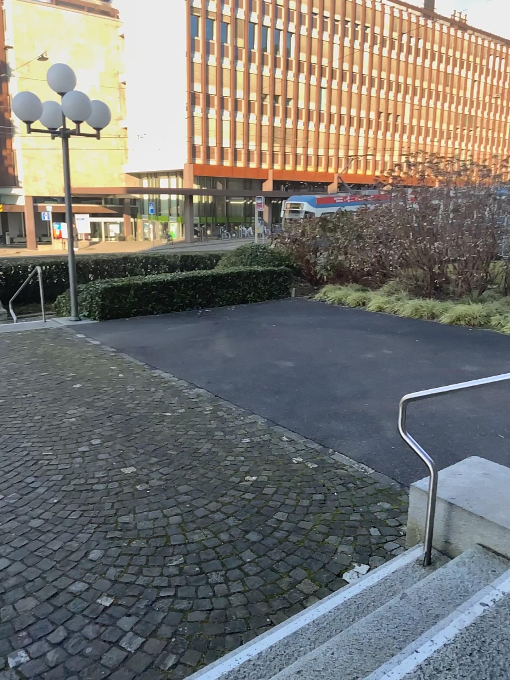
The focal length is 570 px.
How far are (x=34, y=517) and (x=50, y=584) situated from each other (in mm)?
696

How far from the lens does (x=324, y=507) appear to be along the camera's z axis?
12.4 feet

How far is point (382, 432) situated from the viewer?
495cm

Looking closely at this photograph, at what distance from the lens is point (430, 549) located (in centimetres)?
306

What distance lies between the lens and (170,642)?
2596 millimetres

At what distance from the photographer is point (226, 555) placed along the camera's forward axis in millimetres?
3266

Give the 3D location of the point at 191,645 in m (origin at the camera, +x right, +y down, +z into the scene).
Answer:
(-0.29, 1.43, 2.58)

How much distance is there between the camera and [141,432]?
4.93 m

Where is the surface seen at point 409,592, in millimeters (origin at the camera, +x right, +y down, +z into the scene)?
(718, 1203, 2617)

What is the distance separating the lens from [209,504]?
3820 millimetres

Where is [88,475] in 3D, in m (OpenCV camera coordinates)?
(-1.22, 1.05, 4.16)

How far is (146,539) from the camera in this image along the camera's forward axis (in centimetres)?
341

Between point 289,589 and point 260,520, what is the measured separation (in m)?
0.69

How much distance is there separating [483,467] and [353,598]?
1.19 metres

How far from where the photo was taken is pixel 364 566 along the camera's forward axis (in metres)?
3.09

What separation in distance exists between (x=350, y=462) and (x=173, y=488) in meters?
1.42
